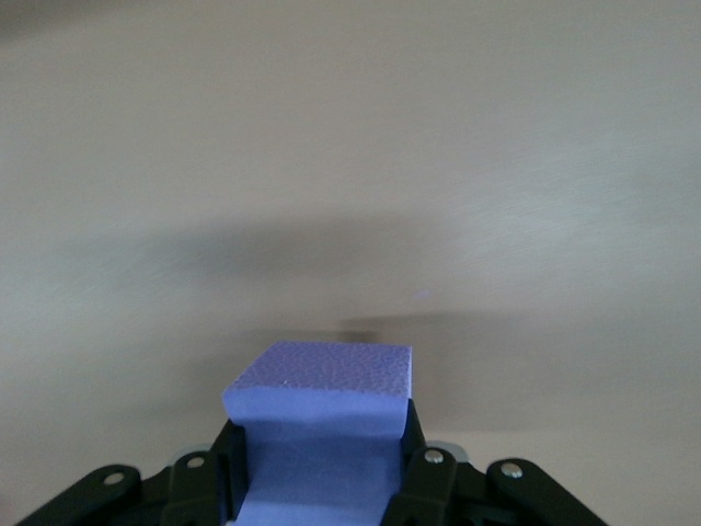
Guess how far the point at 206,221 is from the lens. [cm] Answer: 23.2
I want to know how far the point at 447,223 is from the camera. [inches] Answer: 8.6
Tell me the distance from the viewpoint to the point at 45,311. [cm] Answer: 24.7
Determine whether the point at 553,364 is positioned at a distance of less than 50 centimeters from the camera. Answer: yep
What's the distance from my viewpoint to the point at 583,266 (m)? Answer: 0.211
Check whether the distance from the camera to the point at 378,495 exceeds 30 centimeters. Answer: nope
